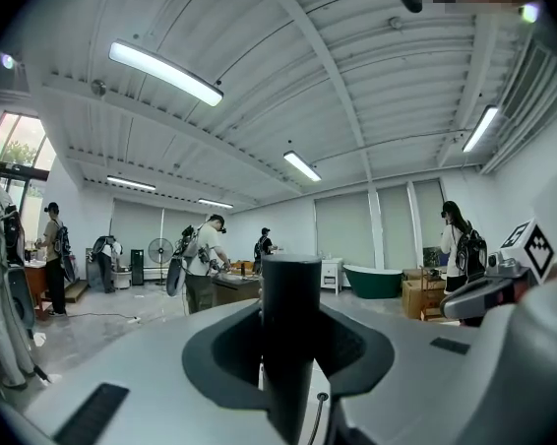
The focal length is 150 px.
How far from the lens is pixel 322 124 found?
199.3 cm

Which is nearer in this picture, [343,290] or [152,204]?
[343,290]

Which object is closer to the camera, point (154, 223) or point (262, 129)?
point (262, 129)

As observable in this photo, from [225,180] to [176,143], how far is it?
1.765 metres

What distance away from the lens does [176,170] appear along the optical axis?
10.434 ft

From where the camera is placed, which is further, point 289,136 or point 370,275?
point 370,275

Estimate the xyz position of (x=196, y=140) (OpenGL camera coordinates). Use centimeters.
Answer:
(-125.7, 125.0, -195.6)

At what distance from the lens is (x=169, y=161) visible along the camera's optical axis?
2.777m

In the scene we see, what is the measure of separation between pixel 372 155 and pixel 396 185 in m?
1.261

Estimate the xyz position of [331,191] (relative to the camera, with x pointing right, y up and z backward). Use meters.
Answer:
(1.544, 0.919, -4.177)

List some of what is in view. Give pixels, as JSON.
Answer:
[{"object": "dark handle", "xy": [289, 324]}]

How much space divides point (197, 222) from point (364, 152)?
223.15 inches

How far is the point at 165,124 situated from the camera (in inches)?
61.16

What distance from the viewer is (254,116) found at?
1.867 metres

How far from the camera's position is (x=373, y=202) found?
11.333 ft

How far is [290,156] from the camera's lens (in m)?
2.288

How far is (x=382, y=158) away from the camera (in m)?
2.699

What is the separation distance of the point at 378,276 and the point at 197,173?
475.0 cm
